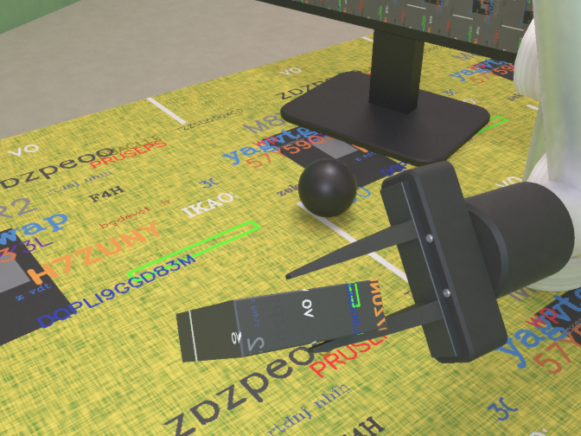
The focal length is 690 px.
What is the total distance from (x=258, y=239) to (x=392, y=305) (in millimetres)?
146

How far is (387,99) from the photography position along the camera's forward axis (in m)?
0.841

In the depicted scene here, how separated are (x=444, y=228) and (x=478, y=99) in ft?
1.754

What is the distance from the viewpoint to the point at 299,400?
0.483 metres

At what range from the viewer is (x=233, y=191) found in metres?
0.708

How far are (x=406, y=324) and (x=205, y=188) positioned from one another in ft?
1.197

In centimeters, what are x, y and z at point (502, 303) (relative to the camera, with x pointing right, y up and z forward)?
(17.6, -7.0, 56.7)

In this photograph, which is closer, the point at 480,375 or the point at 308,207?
the point at 480,375

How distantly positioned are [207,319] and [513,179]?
48.9 cm

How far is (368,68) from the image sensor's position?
97.8 centimetres

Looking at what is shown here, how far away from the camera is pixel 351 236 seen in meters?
0.644

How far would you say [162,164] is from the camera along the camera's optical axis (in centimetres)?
75.2

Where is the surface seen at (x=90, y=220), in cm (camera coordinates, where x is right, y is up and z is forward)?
(-19.1, -0.2, 66.4)

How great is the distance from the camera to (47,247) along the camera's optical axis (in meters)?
0.628

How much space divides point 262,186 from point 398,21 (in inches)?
9.74

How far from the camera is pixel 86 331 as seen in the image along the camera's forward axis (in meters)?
0.539

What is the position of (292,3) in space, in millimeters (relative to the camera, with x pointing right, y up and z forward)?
(3, 264, 851)

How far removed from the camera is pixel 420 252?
411mm

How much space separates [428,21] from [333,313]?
0.506 meters
